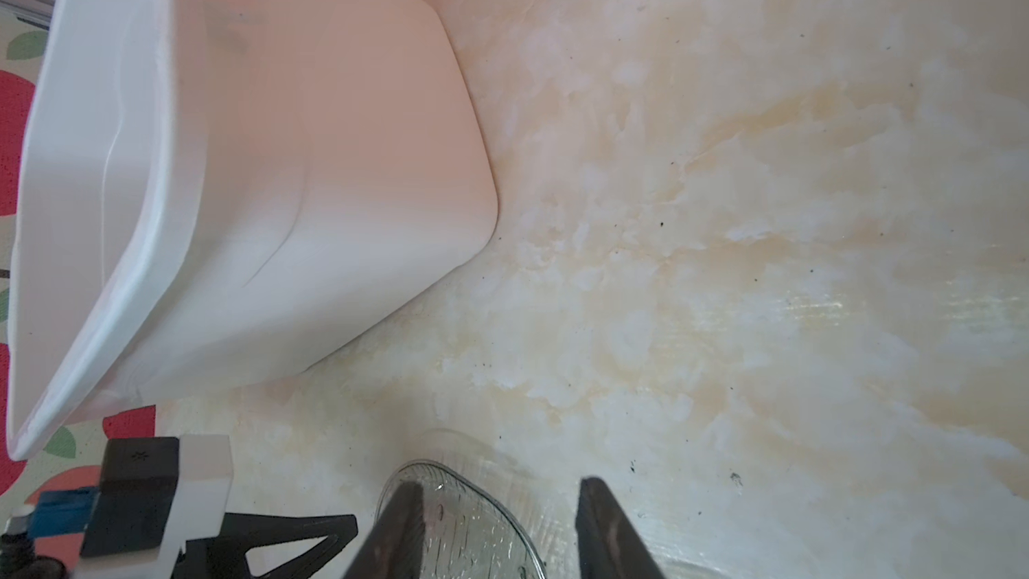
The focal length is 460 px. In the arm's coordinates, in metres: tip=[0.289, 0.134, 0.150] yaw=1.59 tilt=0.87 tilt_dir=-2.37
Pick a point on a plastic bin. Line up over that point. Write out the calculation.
Plastic bin: pixel (255, 172)
Going straight down, the gripper lands at: (694, 409)
Offset right in the picture: about -0.096 m
Offset up in the picture: about 0.082 m
Picture right, in the arm's axes = (cos(yaw), sin(yaw)) = (cos(1.59), sin(1.59)) = (-0.019, 1.000)
Picture up, in the arm's axes = (-sin(yaw), cos(yaw)) = (-1.000, -0.019)
Move = offset right * picture right + offset up * picture up = -0.096 * (-0.019, 1.000) + 0.082 * (-1.000, -0.019) = (-0.080, -0.098) m
Target = tip + move = (0.289, 0.134) + (-0.080, -0.098) = (0.209, 0.036) m
Length of the move = sqrt((-0.080)^2 + (-0.098)^2) = 0.127 m
Lined up before the move (within 0.02 m)? 0.127 >= 0.02, so no
